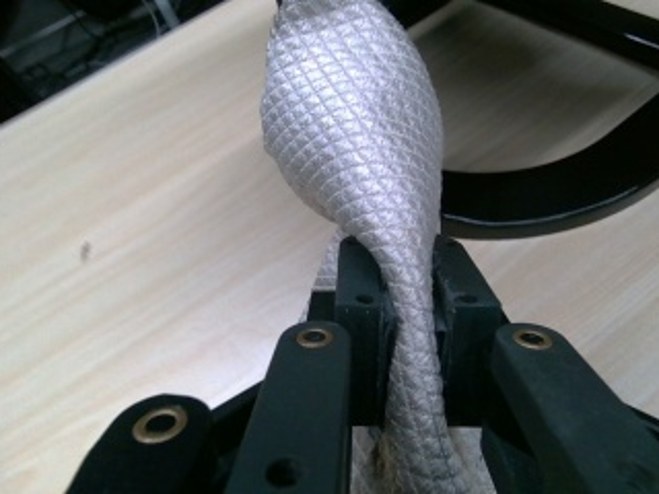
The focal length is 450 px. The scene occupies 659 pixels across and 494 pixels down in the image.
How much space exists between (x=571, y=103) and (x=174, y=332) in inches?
11.19

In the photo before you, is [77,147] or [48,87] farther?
[48,87]

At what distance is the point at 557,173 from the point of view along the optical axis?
0.244 m

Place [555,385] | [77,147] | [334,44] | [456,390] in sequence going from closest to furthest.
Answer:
[555,385], [456,390], [334,44], [77,147]

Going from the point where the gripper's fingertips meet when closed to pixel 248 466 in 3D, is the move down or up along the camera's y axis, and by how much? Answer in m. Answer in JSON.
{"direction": "down", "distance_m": 0.017}

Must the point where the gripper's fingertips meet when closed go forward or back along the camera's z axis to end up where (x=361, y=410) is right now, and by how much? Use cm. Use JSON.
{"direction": "back", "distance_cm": 3.0}

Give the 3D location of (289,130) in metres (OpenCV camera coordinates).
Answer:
(-0.009, -0.027, 0.103)

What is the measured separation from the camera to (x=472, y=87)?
30.8 cm

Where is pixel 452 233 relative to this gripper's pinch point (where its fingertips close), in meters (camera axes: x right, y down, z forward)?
(0.052, -0.014, 0.138)

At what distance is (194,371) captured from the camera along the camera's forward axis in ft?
0.800

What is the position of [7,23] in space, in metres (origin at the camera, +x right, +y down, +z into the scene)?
(-1.192, -0.831, 1.717)

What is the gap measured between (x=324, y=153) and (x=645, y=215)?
0.211 m

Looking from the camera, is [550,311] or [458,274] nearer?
[458,274]

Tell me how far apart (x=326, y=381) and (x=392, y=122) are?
0.061 metres

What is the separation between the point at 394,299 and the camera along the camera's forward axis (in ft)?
0.284

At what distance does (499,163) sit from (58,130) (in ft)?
1.236

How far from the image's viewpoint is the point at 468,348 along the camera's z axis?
0.078 meters

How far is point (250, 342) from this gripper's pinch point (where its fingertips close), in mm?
153

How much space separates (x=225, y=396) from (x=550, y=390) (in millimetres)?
200

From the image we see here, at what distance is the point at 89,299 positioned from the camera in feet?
0.955

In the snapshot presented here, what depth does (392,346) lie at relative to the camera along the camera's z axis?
84 mm

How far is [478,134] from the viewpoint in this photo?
283 millimetres

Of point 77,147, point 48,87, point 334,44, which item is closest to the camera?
point 334,44

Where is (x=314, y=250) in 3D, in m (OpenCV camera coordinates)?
(-0.009, 0.002, 0.267)

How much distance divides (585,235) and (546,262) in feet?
0.088

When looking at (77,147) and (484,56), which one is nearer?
(484,56)

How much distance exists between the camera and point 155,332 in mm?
264
